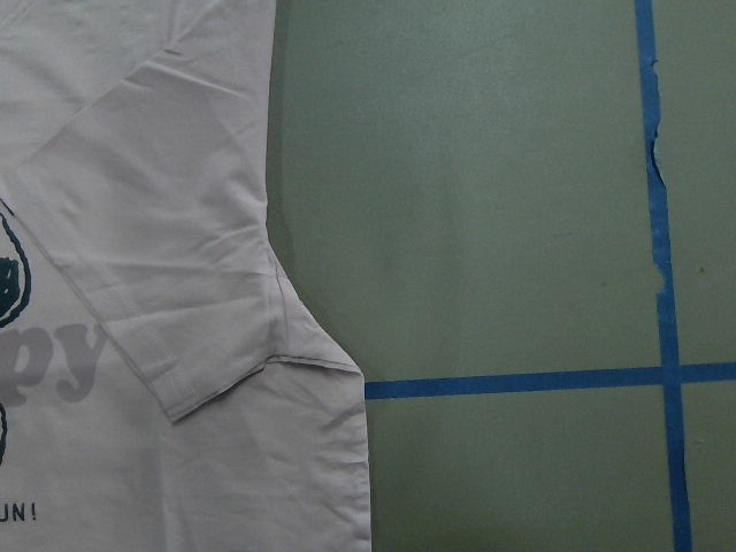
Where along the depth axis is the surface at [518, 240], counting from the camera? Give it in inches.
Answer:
about 11.8 inches
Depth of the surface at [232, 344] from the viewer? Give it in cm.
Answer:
about 29.7 centimetres
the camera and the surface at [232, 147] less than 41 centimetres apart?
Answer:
yep
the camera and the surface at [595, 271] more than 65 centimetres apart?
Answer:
nope
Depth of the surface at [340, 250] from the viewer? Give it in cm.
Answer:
about 30.3 centimetres
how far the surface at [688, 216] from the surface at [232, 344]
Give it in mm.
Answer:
about 265 millimetres
